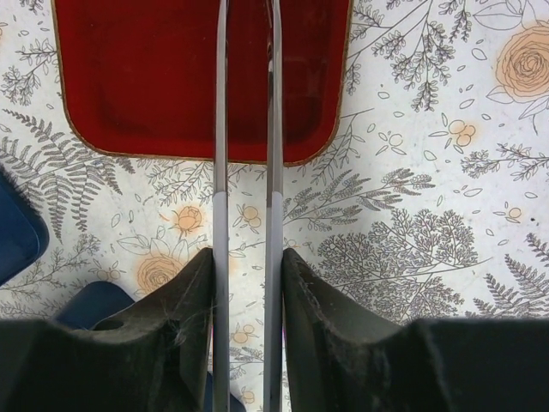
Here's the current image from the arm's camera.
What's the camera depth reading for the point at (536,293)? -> 27 cm
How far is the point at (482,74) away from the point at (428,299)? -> 16 cm
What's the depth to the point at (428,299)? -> 28 cm
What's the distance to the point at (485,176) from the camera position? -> 25 cm
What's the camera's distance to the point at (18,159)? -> 25 cm
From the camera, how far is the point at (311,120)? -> 24 cm
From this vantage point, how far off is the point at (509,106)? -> 23 cm
